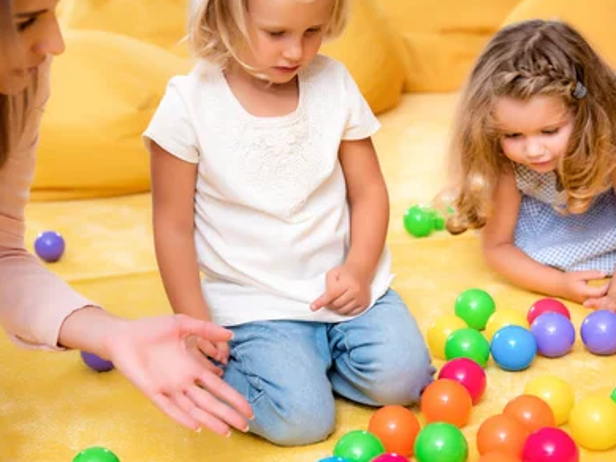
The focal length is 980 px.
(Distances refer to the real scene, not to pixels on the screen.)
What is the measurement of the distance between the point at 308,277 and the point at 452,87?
1801mm

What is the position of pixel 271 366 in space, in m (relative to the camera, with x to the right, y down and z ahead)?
(-0.05, 0.19, 1.34)

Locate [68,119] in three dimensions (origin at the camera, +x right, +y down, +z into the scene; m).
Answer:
(-0.56, -0.26, 2.29)

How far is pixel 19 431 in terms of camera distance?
4.50 ft

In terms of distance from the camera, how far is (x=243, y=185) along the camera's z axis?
1417mm

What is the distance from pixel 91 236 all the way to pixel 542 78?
1.06 m

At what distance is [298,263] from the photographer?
1.45 metres

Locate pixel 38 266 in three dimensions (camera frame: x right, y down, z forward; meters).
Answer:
(-0.36, 0.05, 1.30)

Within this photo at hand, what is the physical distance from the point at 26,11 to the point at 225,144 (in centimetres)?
47

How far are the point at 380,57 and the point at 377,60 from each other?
2 cm

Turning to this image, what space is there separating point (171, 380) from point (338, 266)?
46 cm

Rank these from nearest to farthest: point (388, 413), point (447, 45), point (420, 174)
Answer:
point (388, 413)
point (420, 174)
point (447, 45)

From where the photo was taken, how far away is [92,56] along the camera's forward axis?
242 cm

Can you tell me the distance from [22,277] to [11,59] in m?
0.36

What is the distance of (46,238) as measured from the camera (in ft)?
6.52

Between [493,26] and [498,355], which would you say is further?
[493,26]

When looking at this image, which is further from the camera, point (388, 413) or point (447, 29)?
point (447, 29)

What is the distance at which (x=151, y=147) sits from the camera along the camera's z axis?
1432 mm

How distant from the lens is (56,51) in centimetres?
103

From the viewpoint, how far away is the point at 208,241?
1.46m

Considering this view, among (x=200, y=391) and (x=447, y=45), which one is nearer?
(x=200, y=391)

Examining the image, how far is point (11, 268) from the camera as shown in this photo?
4.17 feet

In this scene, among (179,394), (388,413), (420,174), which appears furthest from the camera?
(420,174)
